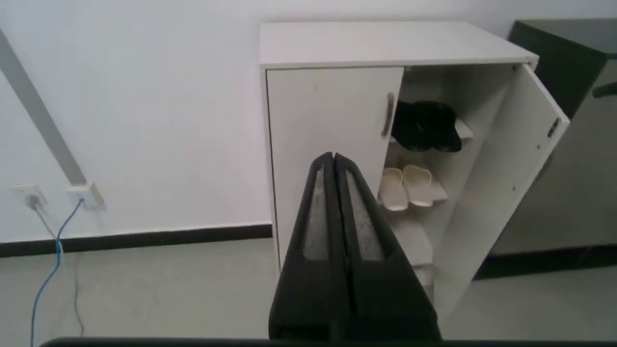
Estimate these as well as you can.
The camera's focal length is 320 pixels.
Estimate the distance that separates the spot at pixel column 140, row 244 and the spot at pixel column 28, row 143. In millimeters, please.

Roughly 443 millimeters in a straight line.

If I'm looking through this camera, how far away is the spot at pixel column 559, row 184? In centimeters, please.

Maybe 77.0 centimeters.

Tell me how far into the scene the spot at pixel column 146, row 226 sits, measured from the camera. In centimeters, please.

Roughly 105.7 centimeters from the viewpoint.

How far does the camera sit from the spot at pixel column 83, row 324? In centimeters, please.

I'd say 91.6 centimeters.

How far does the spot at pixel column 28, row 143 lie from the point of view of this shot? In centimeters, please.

The depth is 81.4 centimeters.

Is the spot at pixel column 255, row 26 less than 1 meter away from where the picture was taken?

Yes.

